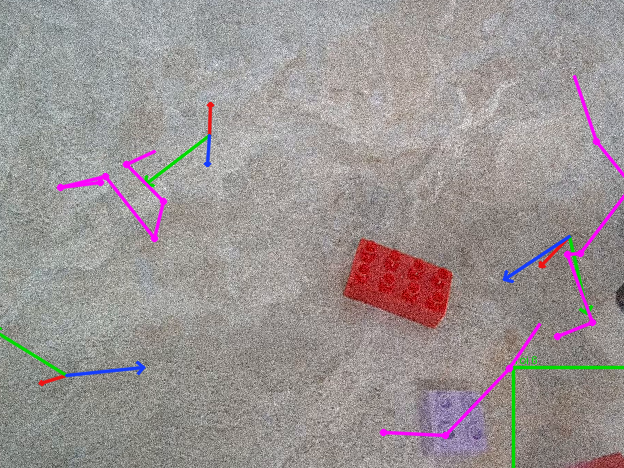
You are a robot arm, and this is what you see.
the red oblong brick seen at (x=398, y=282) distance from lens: 27.2 centimetres
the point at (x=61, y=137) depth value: 32.1 centimetres
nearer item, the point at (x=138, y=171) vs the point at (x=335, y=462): the point at (x=335, y=462)
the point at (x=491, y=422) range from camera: 24.9 centimetres
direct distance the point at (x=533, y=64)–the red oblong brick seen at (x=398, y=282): 27.0 centimetres
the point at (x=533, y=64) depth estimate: 42.1 centimetres
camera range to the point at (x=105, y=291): 27.0 centimetres
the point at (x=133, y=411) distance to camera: 23.7 centimetres
